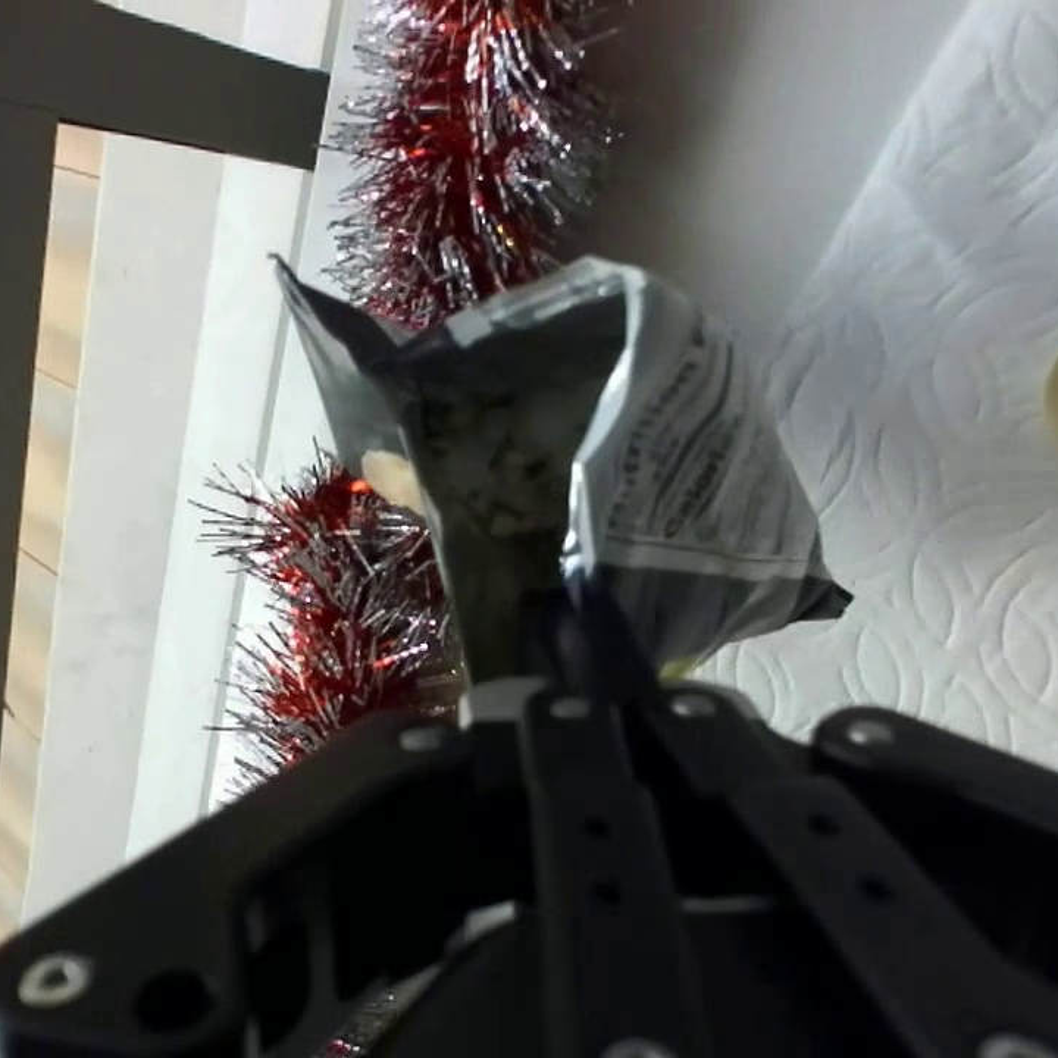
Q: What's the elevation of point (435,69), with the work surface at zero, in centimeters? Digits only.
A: 3.6
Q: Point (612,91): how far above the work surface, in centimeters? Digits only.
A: 0.0
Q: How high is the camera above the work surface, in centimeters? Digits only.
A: 33.2
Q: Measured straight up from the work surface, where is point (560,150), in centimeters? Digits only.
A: 1.9
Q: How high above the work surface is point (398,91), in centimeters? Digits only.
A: 3.7
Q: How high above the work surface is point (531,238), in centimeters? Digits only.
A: 2.5
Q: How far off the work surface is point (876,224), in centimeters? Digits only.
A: 0.0
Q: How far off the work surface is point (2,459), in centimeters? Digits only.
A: 3.0
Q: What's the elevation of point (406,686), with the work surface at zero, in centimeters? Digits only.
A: 2.3
